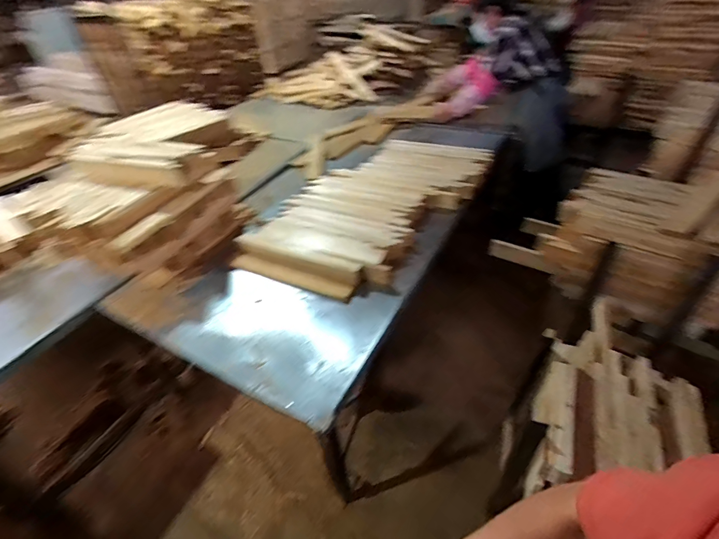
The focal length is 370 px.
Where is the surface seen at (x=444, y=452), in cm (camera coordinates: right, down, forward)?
(33.9, 73.2, 146.8)

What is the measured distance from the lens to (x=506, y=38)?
2.02 metres

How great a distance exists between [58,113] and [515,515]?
2893 mm

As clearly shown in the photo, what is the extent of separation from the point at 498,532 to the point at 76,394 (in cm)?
201.1

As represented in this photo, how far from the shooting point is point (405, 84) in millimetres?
2387

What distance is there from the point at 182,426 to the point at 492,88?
234.0 cm

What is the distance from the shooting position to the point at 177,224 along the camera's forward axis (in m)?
1.24

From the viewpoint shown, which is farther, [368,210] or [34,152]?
[34,152]

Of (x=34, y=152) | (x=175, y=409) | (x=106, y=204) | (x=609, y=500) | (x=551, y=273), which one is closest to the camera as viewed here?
(x=609, y=500)

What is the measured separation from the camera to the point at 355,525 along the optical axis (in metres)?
1.24

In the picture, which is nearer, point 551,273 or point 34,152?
point 551,273

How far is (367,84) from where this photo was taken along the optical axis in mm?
2495

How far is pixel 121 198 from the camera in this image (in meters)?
1.19

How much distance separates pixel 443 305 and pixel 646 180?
996mm

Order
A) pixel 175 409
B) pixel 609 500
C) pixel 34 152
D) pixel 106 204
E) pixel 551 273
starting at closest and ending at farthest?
1. pixel 609 500
2. pixel 106 204
3. pixel 551 273
4. pixel 175 409
5. pixel 34 152

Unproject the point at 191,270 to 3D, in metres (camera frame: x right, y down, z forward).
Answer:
(-0.591, 0.003, 1.288)

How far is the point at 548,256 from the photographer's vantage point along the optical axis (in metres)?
1.35

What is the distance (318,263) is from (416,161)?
0.78 meters

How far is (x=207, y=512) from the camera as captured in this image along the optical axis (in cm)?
132.5

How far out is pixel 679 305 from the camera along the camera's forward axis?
3.964 ft

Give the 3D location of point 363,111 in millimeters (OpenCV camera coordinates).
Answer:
(29, -1023, 2376)

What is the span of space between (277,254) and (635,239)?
47.26 inches
